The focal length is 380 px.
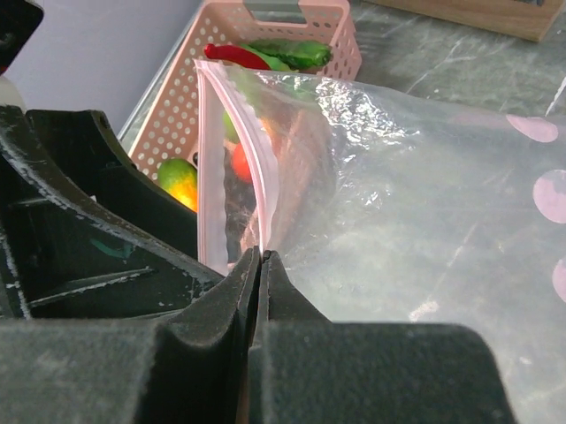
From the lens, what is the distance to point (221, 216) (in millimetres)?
207

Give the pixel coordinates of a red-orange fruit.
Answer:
[245,163]

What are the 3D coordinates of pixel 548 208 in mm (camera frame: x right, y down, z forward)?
(225, -3, 326)

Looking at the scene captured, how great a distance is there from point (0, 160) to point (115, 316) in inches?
2.98

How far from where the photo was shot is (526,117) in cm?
34.5

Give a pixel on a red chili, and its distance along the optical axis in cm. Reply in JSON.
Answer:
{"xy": [233, 55], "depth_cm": 32.8}

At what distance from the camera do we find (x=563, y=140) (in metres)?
0.335

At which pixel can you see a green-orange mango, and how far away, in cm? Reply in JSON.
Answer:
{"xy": [179, 179], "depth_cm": 44.3}

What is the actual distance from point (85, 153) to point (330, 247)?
0.262 m

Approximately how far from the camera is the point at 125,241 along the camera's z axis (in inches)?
6.14

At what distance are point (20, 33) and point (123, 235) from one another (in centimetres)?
10.7

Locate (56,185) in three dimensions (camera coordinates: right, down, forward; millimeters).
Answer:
(-87, -10, 145)

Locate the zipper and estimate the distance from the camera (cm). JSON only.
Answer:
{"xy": [211, 194], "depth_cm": 20.6}

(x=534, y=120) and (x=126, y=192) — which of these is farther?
(x=534, y=120)

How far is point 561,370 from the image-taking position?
0.293m

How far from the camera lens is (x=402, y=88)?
0.417 meters

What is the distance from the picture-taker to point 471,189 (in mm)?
357

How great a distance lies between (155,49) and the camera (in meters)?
0.642

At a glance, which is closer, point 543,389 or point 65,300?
point 65,300

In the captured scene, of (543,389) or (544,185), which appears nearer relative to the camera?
(543,389)

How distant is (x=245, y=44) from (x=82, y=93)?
28.1 cm
